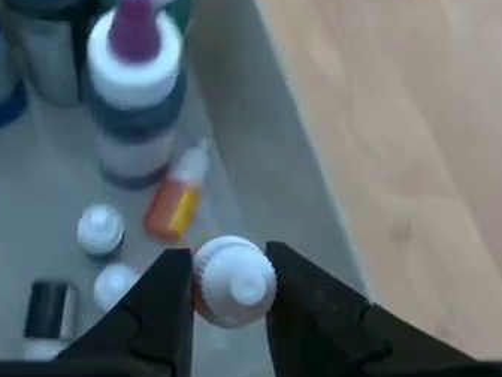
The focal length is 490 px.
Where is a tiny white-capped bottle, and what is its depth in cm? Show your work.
Location: (230, 279)
Opposite edges: (194, 284), (275, 278)
Apparent size = sqrt((275 - 194)^2 + (284 - 278)^2) = 81 px
Actual size ≈ 1.5 cm
Depth = focal length * actual size / apparent size = 490 * 1.5 / 81 = 9.1 cm
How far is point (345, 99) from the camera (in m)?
0.261
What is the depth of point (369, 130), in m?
0.256
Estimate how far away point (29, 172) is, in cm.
22.6
